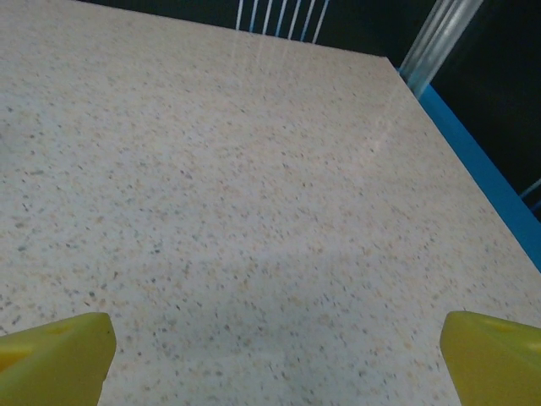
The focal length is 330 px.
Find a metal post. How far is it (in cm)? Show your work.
Position in the image: (439, 34)
Opposite edges: (421, 30), (451, 50)
Span in the image = sqrt((451 - 421)^2 + (50 - 30)^2) = 36 px
Physical span ≈ 5.2 cm
Depth = focal length * physical span / span in the image = 330 * 5.2 / 36 = 47.7 cm
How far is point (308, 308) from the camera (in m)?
0.209
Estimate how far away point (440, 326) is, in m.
0.224
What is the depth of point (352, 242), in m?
0.253
